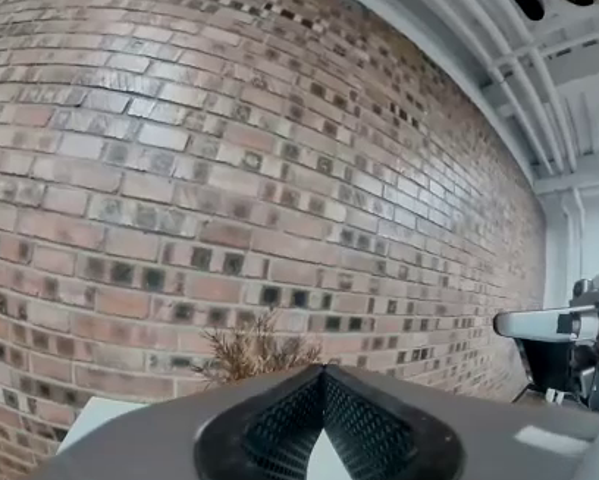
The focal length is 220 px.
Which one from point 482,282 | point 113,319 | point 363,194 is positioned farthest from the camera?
point 482,282

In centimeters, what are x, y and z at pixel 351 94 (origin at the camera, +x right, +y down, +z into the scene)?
(16.3, -48.4, 66.0)

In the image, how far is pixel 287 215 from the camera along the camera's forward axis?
541 millimetres

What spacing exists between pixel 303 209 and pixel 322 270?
16.6 centimetres

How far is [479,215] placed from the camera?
95.8 centimetres

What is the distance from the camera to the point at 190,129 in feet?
1.522

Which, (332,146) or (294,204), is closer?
(294,204)

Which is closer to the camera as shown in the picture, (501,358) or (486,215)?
(486,215)

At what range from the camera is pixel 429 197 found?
0.775 meters

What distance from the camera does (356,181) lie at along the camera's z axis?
2.080 ft

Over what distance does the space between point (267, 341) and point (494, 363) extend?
1.566 metres

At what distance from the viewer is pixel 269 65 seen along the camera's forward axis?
55.2cm

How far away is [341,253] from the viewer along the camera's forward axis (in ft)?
1.952

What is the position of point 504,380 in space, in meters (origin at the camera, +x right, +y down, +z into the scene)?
(1.634, 1.102, 1.135)

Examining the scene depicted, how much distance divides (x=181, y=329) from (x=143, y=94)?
54.1cm

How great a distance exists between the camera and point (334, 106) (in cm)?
62.6

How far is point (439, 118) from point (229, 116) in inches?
37.29

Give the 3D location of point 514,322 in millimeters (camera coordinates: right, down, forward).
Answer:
(203, 74, 146)

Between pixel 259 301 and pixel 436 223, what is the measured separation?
727 millimetres

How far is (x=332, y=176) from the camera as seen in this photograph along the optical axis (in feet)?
1.976

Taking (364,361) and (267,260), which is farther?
(364,361)

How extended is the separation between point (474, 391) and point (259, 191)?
156.1 centimetres

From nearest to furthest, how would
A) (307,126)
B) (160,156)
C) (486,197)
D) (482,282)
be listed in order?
(160,156)
(307,126)
(482,282)
(486,197)
